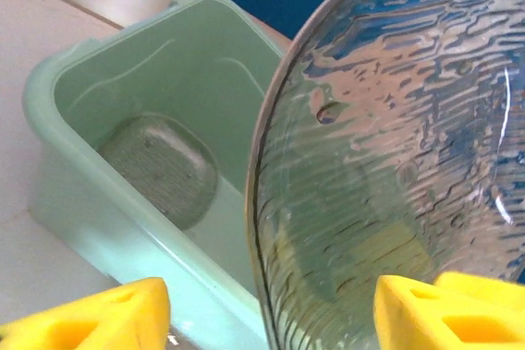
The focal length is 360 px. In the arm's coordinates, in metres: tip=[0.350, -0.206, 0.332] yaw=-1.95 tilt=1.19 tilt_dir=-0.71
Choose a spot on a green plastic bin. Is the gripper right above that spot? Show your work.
Green plastic bin: pixel (79, 96)
Going straight down, the gripper lands: below the image
Offset right in the image ≈ -0.051 m
Offset up in the image ≈ 0.169 m
Image right, in the arm's axes = (cos(yaw), sin(yaw)) = (cos(-1.95), sin(-1.95)) = (-0.370, -0.929)
Image up, in the arm's axes = (-sin(yaw), cos(yaw)) = (0.929, -0.370)
Move = offset right · image right + offset up · image up = -0.051 · (-0.370, -0.929) + 0.169 · (0.929, -0.370) = (0.176, -0.015) m
Target = tip + move = (0.350, -0.206) + (0.176, -0.015) = (0.526, -0.221) m
Length of the move = √(0.176² + (-0.015)²) = 0.177 m
Lined up (within 0.02 m)? 0.177 ≥ 0.02, so no
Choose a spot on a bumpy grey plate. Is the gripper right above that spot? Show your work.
Bumpy grey plate: pixel (158, 170)
Going straight down, the gripper lands: below the image
Offset right in the image ≈ 0.065 m
Offset up in the image ≈ 0.227 m
Image right, in the arm's axes = (cos(yaw), sin(yaw)) = (cos(-1.95), sin(-1.95)) = (-0.370, -0.929)
Image up, in the arm's axes = (-sin(yaw), cos(yaw)) = (0.929, -0.370)
Move = offset right · image right + offset up · image up = 0.065 · (-0.370, -0.929) + 0.227 · (0.929, -0.370) = (0.187, -0.144) m
Target = tip + move = (0.350, -0.206) + (0.187, -0.144) = (0.537, -0.350) m
Length of the move = √(0.187² + (-0.144)²) = 0.236 m
Lined up (within 0.02 m)? 0.236 ≥ 0.02, so no
